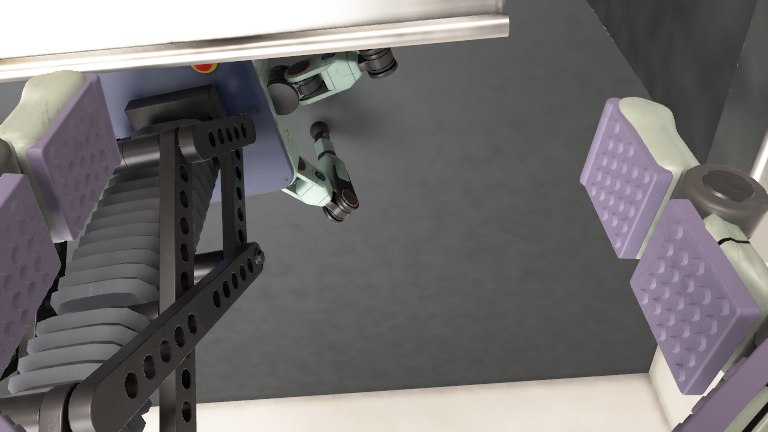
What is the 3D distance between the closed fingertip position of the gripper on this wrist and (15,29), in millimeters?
376

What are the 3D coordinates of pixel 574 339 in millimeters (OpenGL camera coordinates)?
(628, -407, -2050)

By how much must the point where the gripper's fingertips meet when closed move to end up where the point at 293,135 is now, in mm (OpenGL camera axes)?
(-175, 141, -1101)

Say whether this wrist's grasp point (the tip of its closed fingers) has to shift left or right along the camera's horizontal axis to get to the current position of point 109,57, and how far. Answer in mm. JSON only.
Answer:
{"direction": "left", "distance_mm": 177}

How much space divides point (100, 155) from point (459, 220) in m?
1.58

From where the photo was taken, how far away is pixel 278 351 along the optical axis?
6.748 feet

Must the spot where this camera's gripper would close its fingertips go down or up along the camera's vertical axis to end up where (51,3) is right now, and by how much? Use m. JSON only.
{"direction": "up", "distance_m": 0.072}

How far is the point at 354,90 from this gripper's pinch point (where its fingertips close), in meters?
1.31

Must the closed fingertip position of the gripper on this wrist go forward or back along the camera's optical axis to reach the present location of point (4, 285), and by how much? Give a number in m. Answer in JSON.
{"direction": "back", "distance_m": 0.042}

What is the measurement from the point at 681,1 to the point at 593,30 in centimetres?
78.6

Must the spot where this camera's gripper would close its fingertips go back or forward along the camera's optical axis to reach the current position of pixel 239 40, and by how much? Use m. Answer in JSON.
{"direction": "forward", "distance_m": 0.274}

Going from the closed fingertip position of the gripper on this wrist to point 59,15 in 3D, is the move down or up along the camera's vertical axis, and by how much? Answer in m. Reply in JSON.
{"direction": "up", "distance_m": 0.111}

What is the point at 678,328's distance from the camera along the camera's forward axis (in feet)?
0.34

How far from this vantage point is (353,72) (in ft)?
3.62

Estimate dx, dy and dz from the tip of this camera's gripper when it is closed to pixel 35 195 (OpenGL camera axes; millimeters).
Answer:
(-57, -16, 26)

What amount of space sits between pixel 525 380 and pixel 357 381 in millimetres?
594

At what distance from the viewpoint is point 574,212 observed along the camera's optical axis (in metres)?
1.68

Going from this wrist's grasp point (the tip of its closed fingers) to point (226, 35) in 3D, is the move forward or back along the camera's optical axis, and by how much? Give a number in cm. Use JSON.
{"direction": "forward", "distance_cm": 27.9}

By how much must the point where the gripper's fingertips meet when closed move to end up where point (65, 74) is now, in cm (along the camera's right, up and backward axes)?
(-5.7, 0.8, 1.5)

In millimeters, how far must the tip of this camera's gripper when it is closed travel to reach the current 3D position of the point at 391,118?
1349
